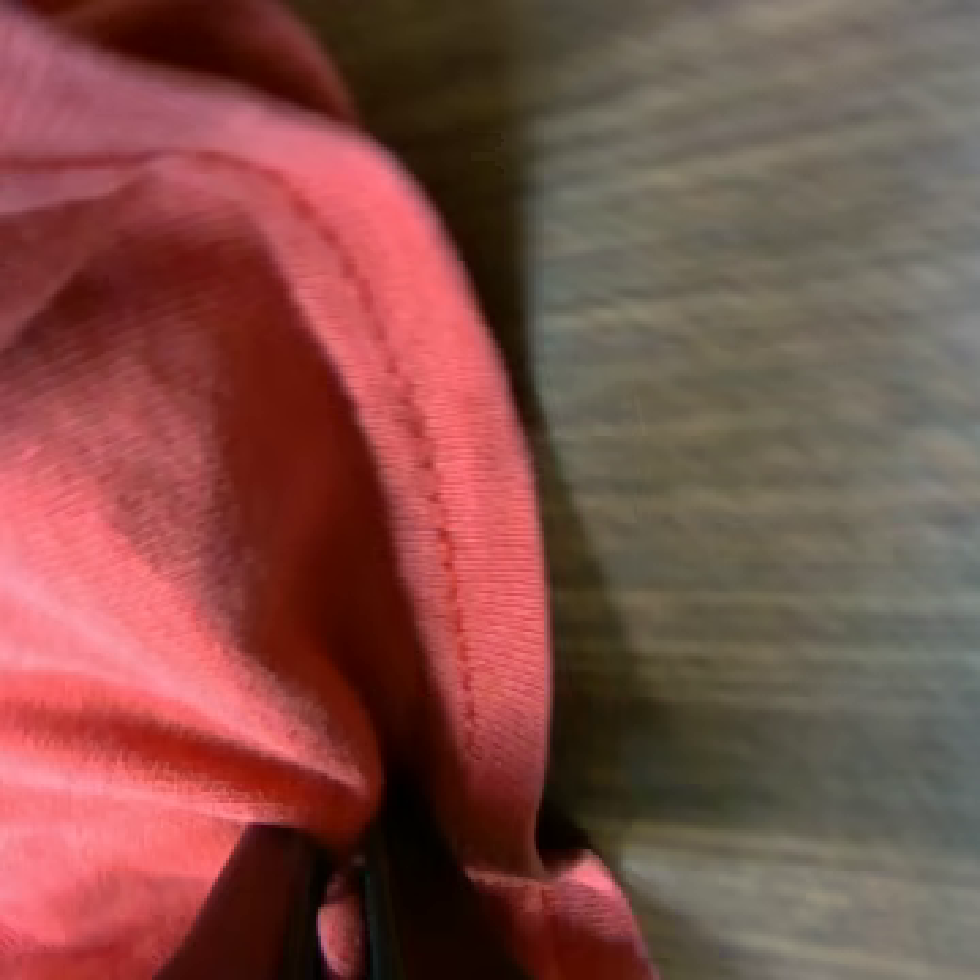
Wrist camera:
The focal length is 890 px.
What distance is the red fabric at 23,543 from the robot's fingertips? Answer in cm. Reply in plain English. roughly 4.5 centimeters
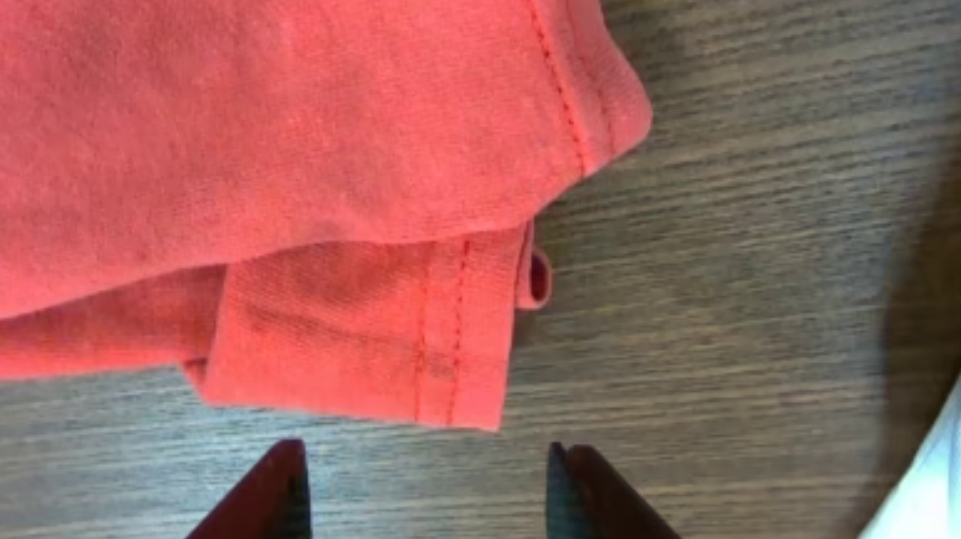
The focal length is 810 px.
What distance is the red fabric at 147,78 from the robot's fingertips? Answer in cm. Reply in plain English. roughly 7.5 centimeters
